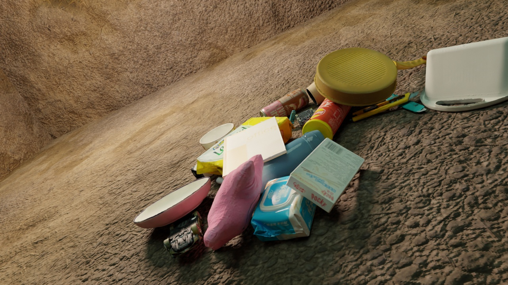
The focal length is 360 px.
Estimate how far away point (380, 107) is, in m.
0.843
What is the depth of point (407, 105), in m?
0.831
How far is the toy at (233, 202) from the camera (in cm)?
65.7
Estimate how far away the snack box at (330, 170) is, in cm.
64.1
